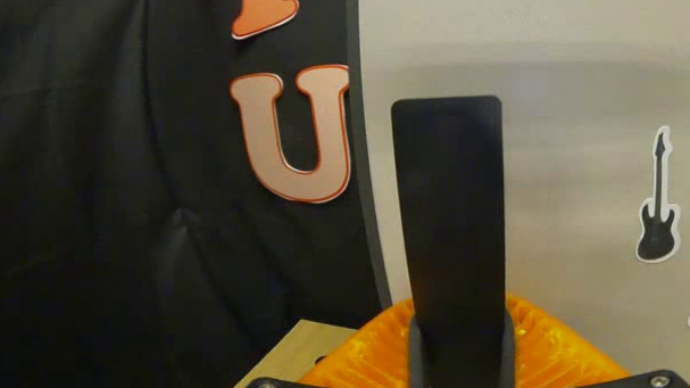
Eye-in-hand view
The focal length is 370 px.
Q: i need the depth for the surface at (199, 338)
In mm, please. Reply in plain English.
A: Roughly 916 millimetres from the viewpoint.
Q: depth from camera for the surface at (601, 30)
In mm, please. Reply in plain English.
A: That's 116 millimetres.
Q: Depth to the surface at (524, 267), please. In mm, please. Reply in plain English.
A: Close to 168 millimetres.
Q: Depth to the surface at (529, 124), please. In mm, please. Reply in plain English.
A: 144 millimetres or so.
